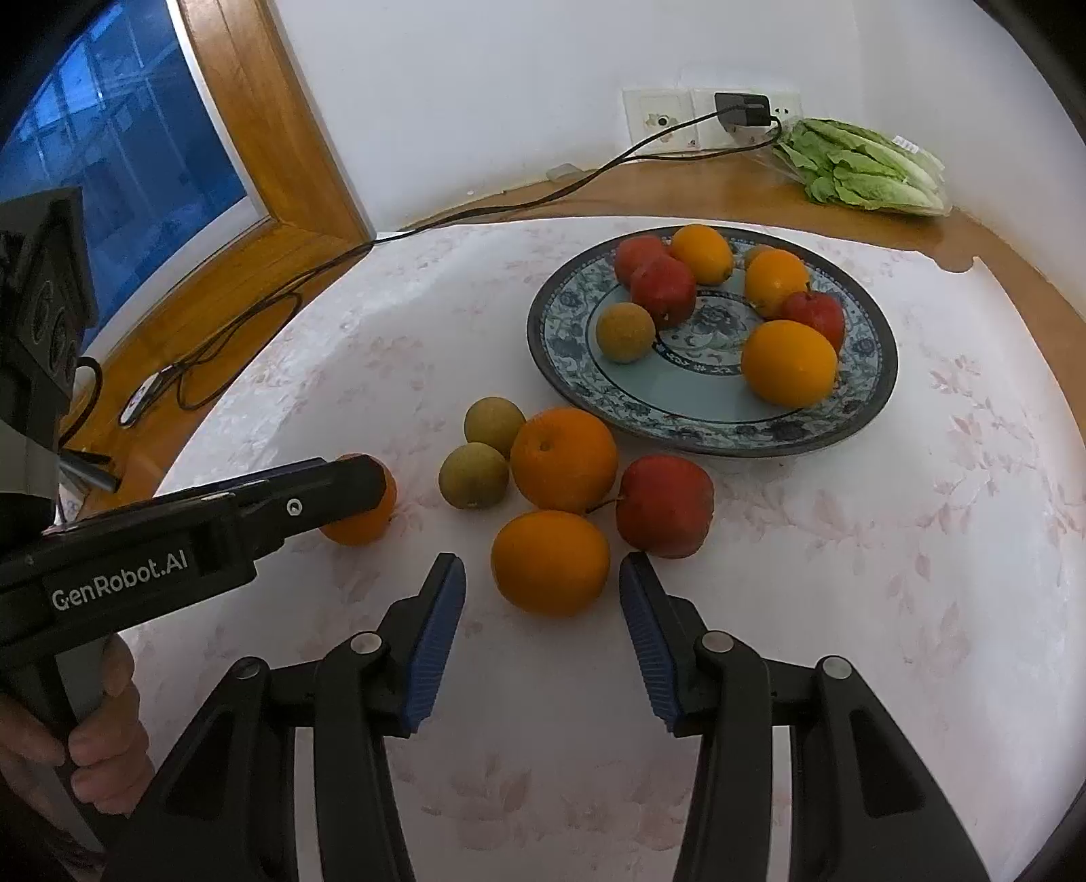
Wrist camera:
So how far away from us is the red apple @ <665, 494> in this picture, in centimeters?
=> 11.0
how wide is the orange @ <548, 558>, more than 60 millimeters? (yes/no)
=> No.
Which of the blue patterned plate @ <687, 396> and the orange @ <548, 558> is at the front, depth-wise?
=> orange
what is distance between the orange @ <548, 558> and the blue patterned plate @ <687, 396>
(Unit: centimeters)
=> 9.3
